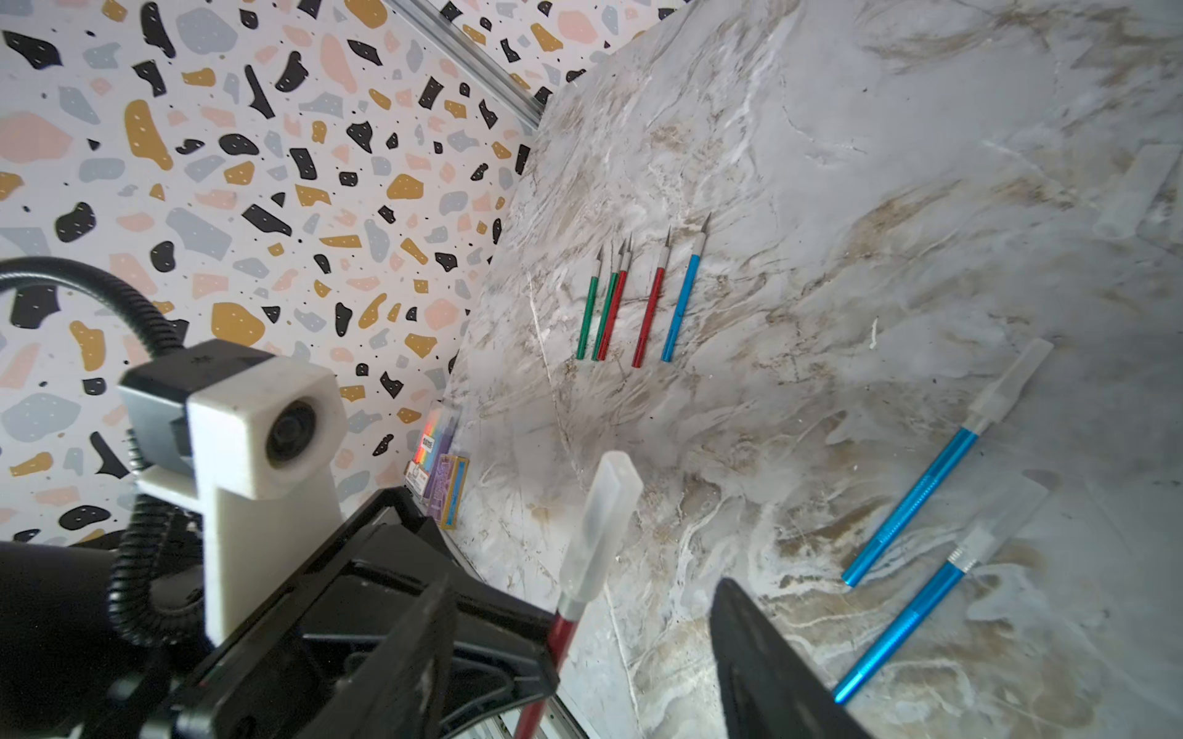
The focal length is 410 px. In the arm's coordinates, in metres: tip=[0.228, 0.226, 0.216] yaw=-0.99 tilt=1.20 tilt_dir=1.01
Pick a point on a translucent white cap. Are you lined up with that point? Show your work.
Translucent white cap: pixel (618, 486)
Spot straight below the gripper: (871, 626)
Gap right in the picture ≈ 0.013 m, ignoring height (the point only appears left of the landing spot because of the viewpoint)
Gap up in the picture ≈ 0.022 m
Picture right, in the arm's axes = (cos(yaw), sin(yaw)) = (cos(-0.99), sin(-0.99)) = (0.549, -0.836)
Picture up, in the arm's axes = (-sin(yaw), cos(yaw)) = (0.836, 0.549)
Move = gap right × picture right + gap up × picture up = 0.013 × (0.549, -0.836) + 0.022 × (0.836, 0.549) = (0.026, 0.001) m
New position = tip + move = (0.228, 0.226) + (0.026, 0.001) = (0.254, 0.227) m
Length of the move = √(0.026² + 0.001²) = 0.026 m
Lined up (within 0.02 m)? 0.026 ≥ 0.02, so no
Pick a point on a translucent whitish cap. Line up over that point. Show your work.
Translucent whitish cap: pixel (995, 398)
Spot straight below the gripper: (871, 626)
Gap right in the picture ≈ 0.084 m
Gap up in the picture ≈ 0.086 m
Picture right, in the arm's axes = (cos(yaw), sin(yaw)) = (cos(-0.99), sin(-0.99)) = (0.549, -0.836)
Picture up, in the arm's axes = (-sin(yaw), cos(yaw)) = (0.836, 0.549)
Move = gap right × picture right + gap up × picture up = 0.084 × (0.549, -0.836) + 0.086 × (0.836, 0.549) = (0.118, -0.023) m
New position = tip + move = (0.228, 0.226) + (0.118, -0.023) = (0.346, 0.203) m
Length of the move = √(0.118² + (-0.023)²) = 0.120 m
Lined up before moving (within 0.02 m)? 0.120 ≥ 0.02, so no
